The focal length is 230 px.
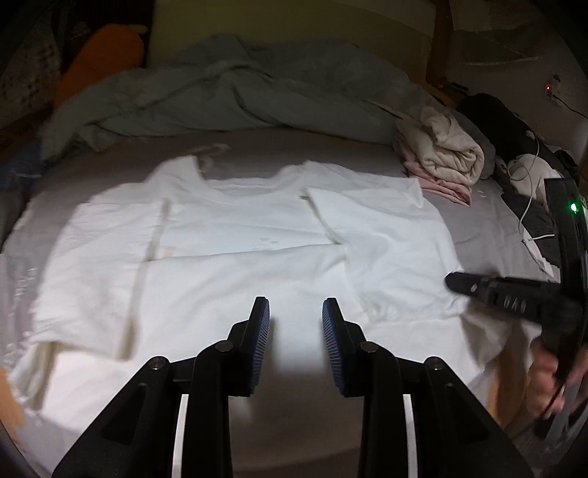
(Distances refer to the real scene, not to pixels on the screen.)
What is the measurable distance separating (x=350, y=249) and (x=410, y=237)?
7.5 cm

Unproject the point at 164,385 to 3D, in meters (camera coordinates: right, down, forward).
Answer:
(-0.043, 0.047, 0.056)

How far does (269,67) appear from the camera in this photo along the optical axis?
609 mm

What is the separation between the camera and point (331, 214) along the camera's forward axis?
0.237m

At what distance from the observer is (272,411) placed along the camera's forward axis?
10.8 centimetres

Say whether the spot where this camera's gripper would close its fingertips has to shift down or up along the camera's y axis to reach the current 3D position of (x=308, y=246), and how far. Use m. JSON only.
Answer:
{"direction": "up", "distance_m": 0.034}

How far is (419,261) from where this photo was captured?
195 mm

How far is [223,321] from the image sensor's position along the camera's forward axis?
14.2 centimetres

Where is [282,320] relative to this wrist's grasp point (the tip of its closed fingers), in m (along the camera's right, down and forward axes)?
(-0.007, 0.016, 0.020)

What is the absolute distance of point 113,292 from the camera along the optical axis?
132 mm

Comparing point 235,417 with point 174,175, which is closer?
point 235,417

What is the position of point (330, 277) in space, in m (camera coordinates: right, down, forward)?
(0.030, 0.025, 0.178)

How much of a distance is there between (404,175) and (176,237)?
14.68 inches

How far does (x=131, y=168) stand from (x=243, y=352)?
0.412m

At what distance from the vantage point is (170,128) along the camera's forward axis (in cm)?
44.1

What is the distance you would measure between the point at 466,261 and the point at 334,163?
0.260 metres

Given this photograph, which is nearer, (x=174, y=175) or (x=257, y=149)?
(x=174, y=175)

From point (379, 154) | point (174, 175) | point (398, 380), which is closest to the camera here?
point (398, 380)

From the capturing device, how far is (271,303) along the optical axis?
15.6 centimetres

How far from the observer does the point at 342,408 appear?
0.112 meters

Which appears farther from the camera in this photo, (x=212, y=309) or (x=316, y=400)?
(x=212, y=309)

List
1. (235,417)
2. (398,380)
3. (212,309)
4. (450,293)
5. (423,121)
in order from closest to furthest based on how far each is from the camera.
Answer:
(398,380) → (235,417) → (212,309) → (450,293) → (423,121)

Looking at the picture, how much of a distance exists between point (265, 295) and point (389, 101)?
65.9cm

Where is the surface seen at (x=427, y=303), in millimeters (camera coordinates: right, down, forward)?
(117, 50, 166)

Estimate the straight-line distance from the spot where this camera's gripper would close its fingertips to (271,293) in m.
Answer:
0.034

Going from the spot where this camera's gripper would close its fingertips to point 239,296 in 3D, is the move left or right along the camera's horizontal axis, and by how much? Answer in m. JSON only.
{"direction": "left", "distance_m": 0.038}

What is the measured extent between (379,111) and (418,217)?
413mm
